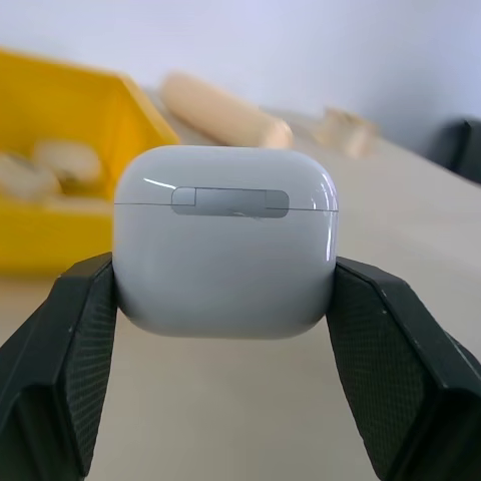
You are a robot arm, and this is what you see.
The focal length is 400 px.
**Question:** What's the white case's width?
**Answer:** I'd estimate 4.9 cm.

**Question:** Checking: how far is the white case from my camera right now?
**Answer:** About 8.5 cm.

